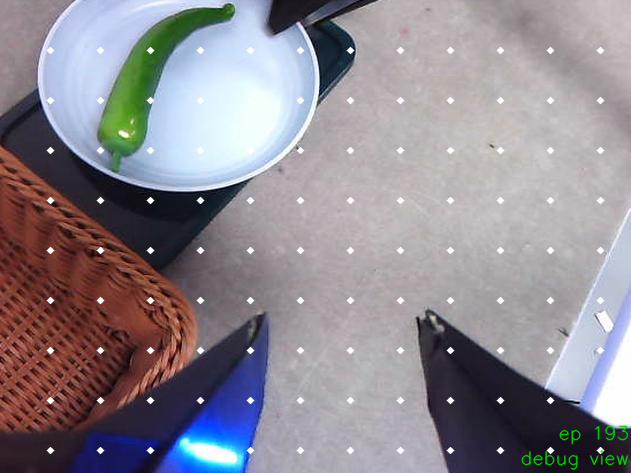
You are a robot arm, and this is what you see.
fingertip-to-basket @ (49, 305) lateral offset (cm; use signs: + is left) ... 19
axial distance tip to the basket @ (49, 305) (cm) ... 18
